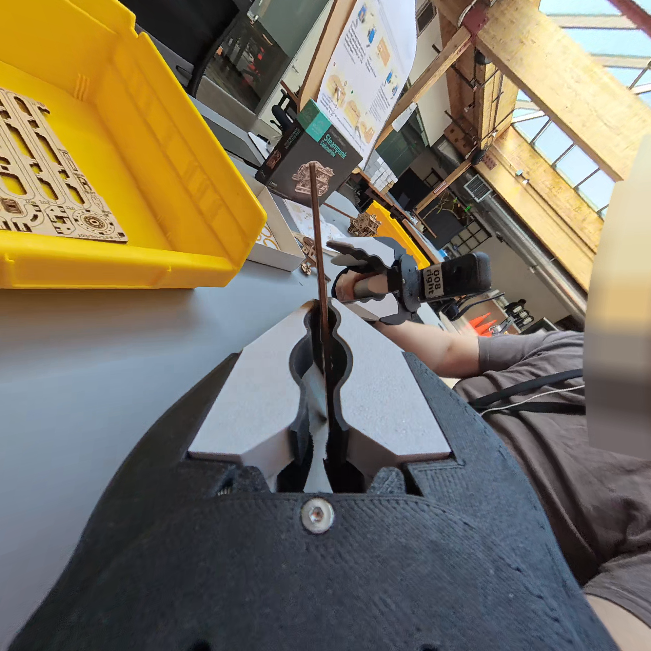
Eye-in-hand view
**Camera-to-yellow bin at 141,176 range in mm?**
285 mm.

**I'd like the distance from the camera to the spot at pixel 95,380. I need it in mm.**
167 mm.

**Would the spot at pixel 531,69 be more than 9000 mm from the camera in this shot? Answer yes or no.**
No.

**How long would a straight line from the spot at pixel 238,101 to the wooden parts sheet at 317,229 be in mm?**
5084 mm.

**Next, the distance between the yellow bin at 141,176 and the spot at pixel 19,291. I need it in mm.**
180 mm.

